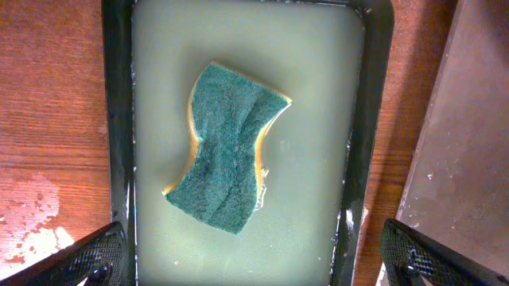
alignment move for the small green tray at [362, 119], in inches?

3.3 right, 0.0 up

Is the green sponge at [227, 147] less than 6 inches from the gripper's fingertips?

Yes

What forward advance puts the fingertips level with the small green tray at [362, 119], in inches?

4.7

